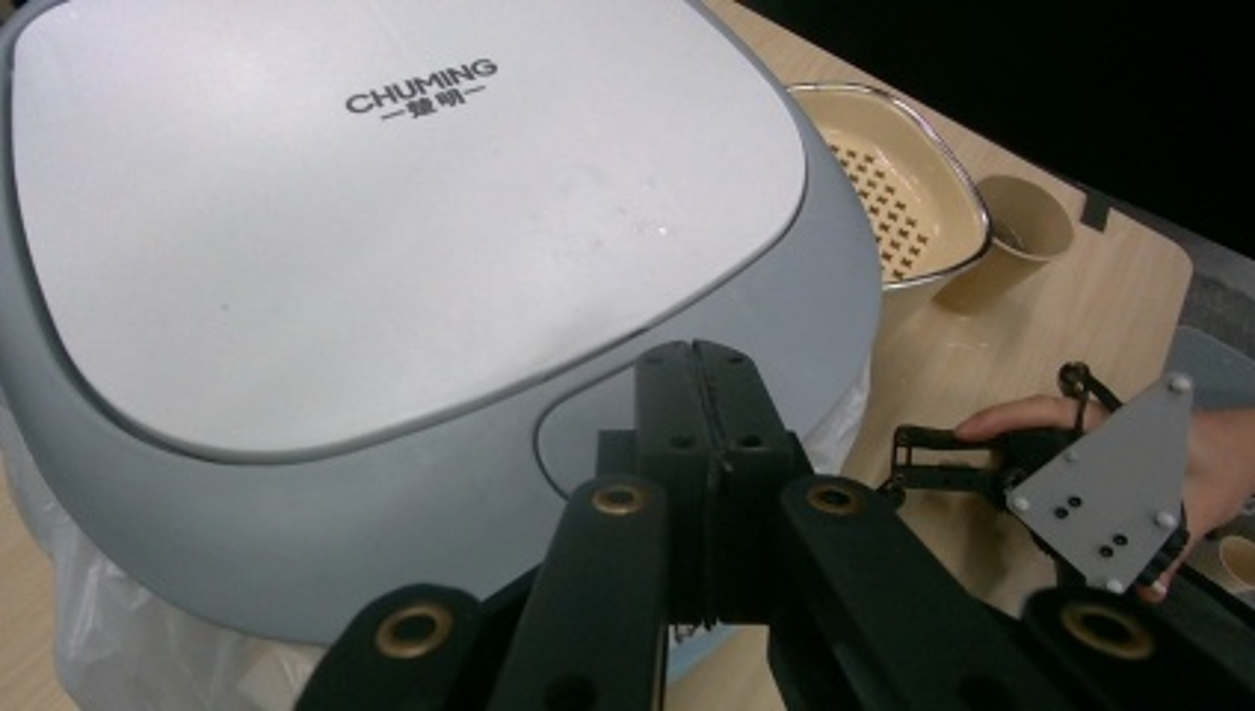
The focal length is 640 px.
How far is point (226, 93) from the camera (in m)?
0.142
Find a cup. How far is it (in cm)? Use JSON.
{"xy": [1031, 223], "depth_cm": 43.7}
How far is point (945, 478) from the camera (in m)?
0.341
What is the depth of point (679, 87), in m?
0.164
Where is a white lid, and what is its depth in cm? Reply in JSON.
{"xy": [330, 262], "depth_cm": 12.6}
